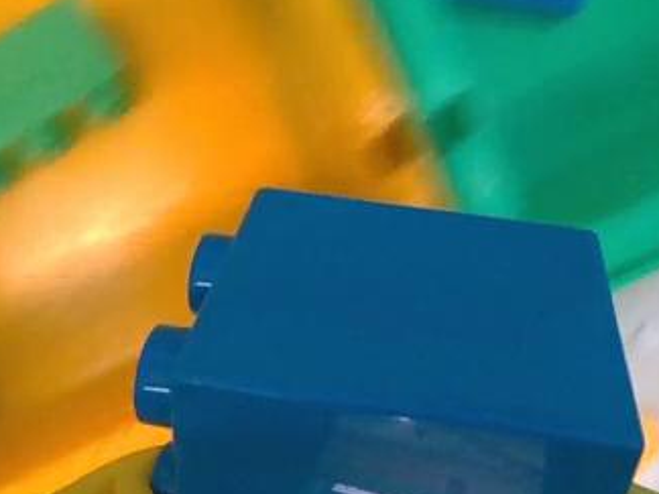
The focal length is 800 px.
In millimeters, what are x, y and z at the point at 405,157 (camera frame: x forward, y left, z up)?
(129, -12, 15)

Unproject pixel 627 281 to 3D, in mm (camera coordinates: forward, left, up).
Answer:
(182, -69, -8)

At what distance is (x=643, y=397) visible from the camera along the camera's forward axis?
22.7cm

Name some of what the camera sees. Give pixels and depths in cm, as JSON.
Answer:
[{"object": "blue studded plastic brick", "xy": [401, 397], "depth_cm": 6.4}]

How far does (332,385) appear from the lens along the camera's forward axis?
0.213 ft

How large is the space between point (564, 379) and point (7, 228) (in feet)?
0.537

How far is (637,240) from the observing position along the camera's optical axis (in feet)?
0.574

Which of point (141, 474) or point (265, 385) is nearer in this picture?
point (265, 385)

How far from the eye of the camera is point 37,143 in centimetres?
16.9

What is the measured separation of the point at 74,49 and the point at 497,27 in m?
0.105

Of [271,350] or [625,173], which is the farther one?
[625,173]

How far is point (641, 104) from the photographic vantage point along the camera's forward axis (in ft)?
0.693

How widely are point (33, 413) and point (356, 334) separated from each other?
0.151m

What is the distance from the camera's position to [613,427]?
0.063 metres

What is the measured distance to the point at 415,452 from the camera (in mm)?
65

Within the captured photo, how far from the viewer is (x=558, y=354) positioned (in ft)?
0.225

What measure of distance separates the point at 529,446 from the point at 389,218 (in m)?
0.030

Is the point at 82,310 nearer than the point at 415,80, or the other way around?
the point at 415,80
